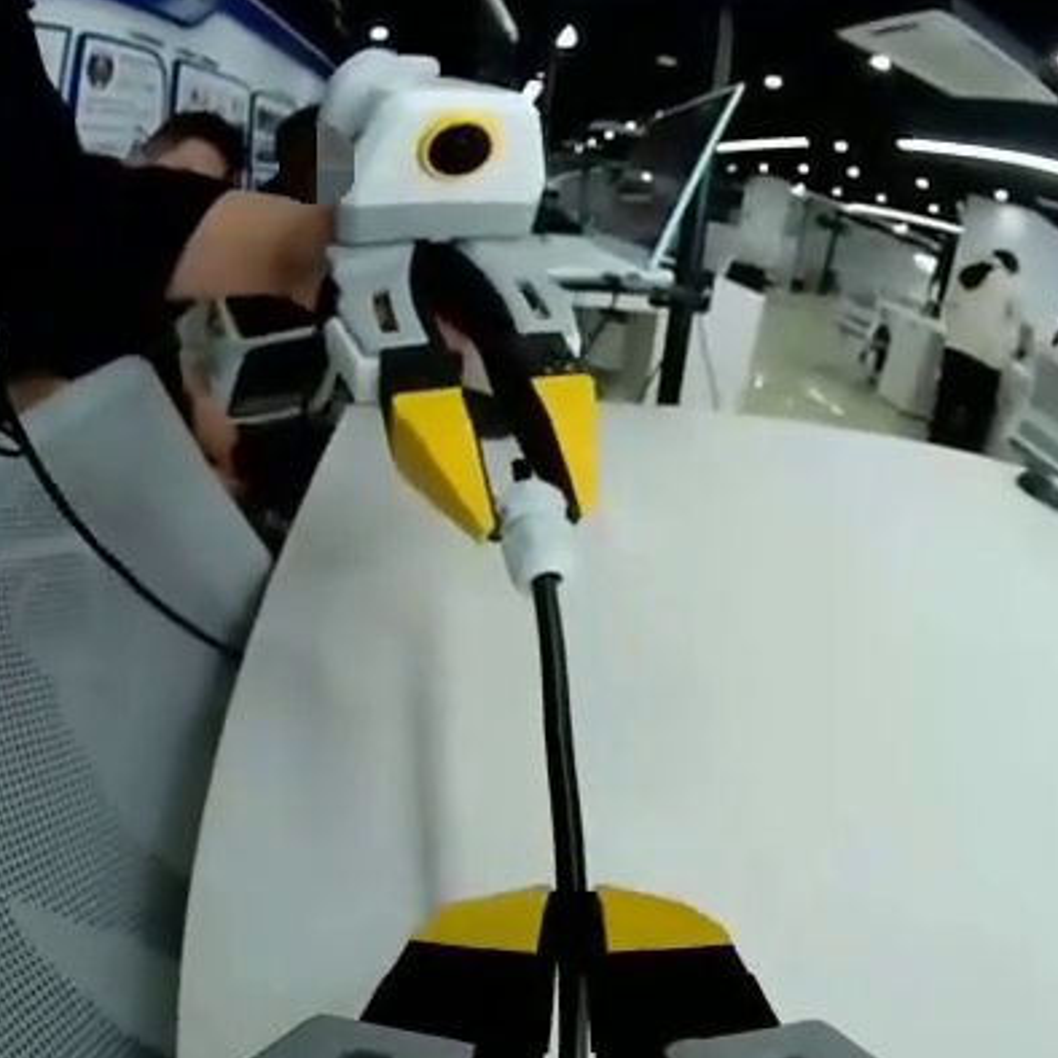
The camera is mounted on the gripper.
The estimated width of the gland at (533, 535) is 1.9cm.
